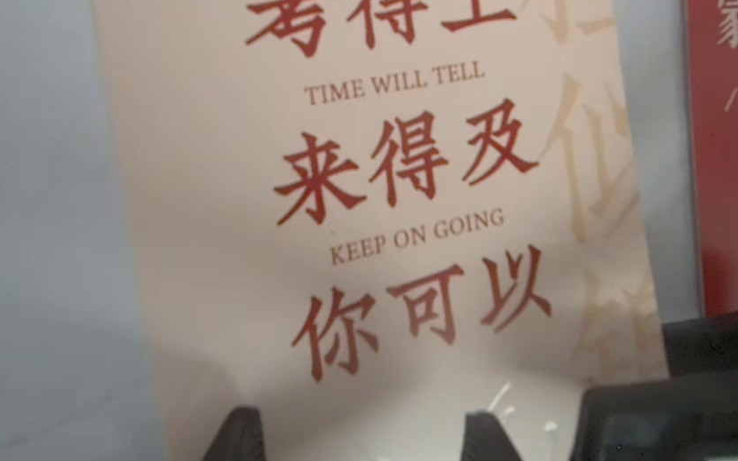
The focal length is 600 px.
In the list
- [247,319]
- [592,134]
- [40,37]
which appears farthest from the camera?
[592,134]

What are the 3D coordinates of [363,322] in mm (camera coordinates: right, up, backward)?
(-1, -14, -112)

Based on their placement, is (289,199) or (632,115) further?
(632,115)

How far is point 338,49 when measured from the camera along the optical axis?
101 millimetres

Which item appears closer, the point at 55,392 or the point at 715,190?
the point at 55,392

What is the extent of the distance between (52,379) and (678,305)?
131 millimetres

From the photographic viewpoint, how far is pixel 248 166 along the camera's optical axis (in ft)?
0.323

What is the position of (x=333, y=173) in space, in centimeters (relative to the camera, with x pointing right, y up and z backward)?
(-0.6, 1.0, -10.5)

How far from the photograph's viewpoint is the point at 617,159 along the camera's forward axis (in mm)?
130

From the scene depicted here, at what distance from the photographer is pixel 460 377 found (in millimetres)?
122

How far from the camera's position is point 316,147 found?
0.103 meters

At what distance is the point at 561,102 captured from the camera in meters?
0.122

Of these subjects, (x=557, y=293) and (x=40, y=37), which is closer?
(x=40, y=37)

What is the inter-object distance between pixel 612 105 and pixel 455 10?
0.044 metres

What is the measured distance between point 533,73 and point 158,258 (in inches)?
3.06

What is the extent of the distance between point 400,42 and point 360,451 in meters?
0.069

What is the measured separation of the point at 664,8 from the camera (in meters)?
0.131

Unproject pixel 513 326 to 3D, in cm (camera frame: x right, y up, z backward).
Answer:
(2.9, -1.7, -12.6)

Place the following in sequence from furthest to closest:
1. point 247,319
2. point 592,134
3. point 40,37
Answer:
point 592,134 → point 247,319 → point 40,37

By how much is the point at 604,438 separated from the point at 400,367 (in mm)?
37

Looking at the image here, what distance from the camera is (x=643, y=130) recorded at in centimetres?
13.4

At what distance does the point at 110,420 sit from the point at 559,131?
9.4 cm

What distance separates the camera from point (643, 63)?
0.430ft
